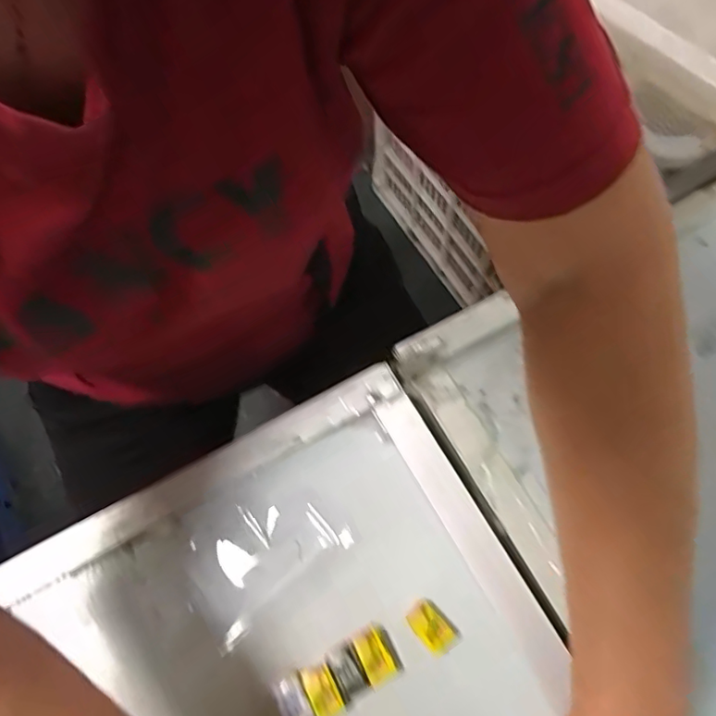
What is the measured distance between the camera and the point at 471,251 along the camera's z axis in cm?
100.7

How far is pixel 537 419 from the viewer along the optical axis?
260 millimetres

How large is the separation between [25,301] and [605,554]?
260 mm

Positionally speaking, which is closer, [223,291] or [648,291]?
[648,291]

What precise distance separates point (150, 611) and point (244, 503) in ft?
0.275

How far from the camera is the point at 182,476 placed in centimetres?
36.9

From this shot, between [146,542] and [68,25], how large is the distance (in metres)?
0.289

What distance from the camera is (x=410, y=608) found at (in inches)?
12.87

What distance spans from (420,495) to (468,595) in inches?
2.58

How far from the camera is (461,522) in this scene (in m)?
0.349

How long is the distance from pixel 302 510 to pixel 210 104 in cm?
24.7

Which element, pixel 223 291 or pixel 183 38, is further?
pixel 223 291

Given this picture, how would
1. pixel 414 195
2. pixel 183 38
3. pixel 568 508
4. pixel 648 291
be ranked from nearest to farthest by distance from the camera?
pixel 183 38
pixel 648 291
pixel 568 508
pixel 414 195

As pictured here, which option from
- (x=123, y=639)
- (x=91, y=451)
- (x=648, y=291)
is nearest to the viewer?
(x=648, y=291)

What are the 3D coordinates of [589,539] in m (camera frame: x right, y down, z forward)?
(0.100, 0.078, 0.236)

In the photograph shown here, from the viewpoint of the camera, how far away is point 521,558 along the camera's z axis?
0.337 meters

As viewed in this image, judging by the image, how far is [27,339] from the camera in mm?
237

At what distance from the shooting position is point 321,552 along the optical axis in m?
0.345

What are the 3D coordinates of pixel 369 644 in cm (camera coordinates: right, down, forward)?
(0.7, 16.6, 31.7)

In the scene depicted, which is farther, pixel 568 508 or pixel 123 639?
pixel 123 639

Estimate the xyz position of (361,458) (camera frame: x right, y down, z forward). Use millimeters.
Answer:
(2, 68, 368)

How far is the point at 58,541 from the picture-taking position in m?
0.351

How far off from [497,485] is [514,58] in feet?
0.835
